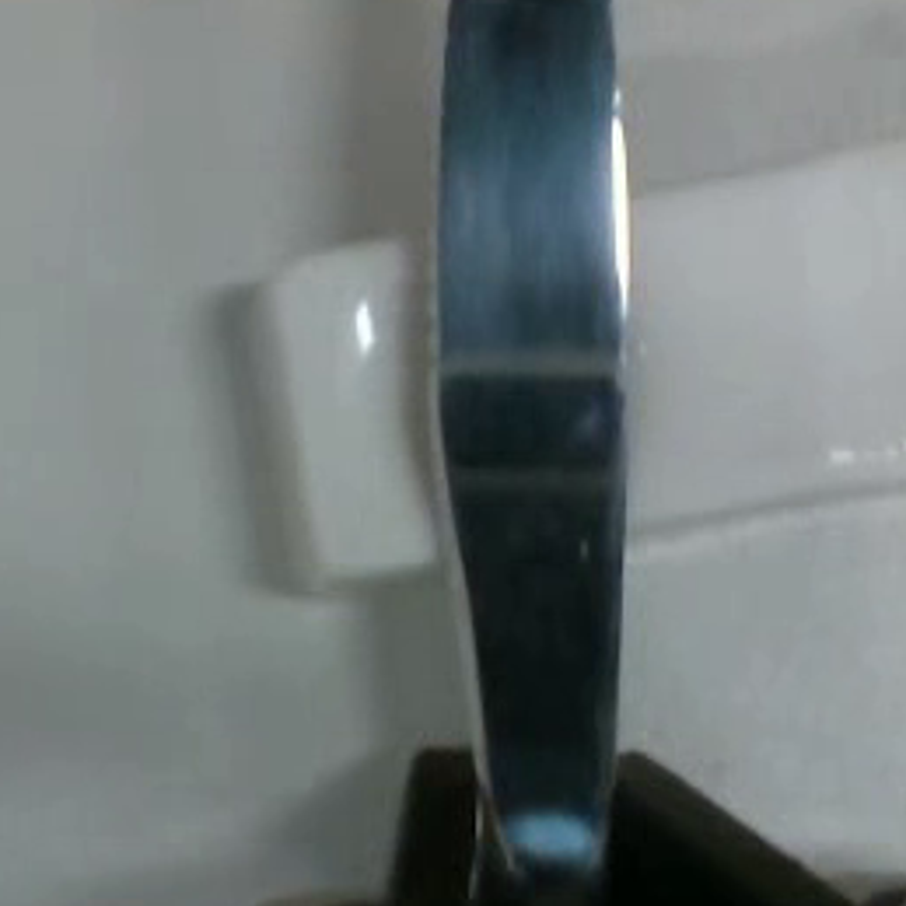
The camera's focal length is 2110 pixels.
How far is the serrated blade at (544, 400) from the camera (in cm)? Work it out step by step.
Physical span ≈ 1.3 cm
Opposite edges: (435, 400), (620, 400)
Span in pixels = 620 - 435 = 185 px
Depth = focal length · physical span / span in pixels = 2110 · 1.3 / 185 = 14.8 cm
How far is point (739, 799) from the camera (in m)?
0.197
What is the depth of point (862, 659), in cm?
19.6
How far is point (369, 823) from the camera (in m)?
0.199
